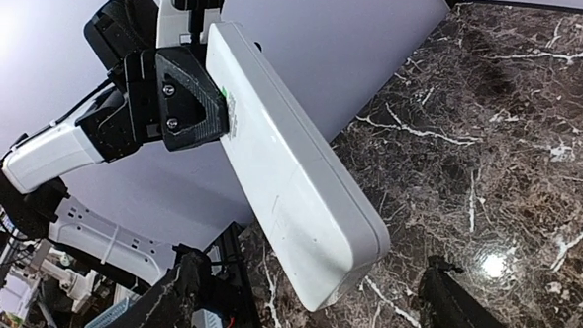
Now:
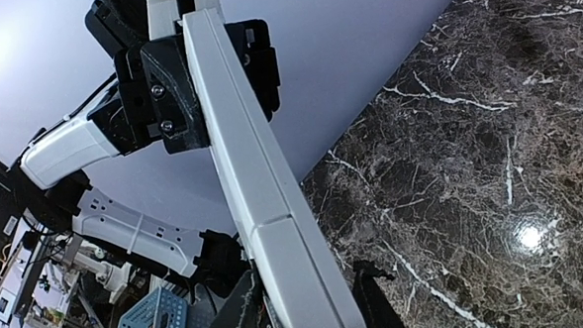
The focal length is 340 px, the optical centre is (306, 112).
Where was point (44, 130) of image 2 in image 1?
[26, 135]
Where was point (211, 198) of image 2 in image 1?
[182, 213]
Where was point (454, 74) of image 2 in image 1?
[425, 108]
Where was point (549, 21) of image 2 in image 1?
[518, 62]
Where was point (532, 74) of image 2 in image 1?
[498, 112]
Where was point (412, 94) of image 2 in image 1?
[383, 125]
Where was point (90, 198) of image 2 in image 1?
[68, 206]
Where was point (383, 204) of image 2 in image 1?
hidden
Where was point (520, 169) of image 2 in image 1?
[482, 200]
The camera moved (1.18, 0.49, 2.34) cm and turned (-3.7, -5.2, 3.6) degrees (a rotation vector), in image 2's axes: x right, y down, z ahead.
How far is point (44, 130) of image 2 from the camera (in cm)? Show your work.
In image 1: (26, 135)
Lens distortion: too large to triangulate
Depth ≈ 40.7 cm
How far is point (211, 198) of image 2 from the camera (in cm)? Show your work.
In image 1: (182, 213)
Lens distortion: too large to triangulate
Depth ≈ 68.6 cm
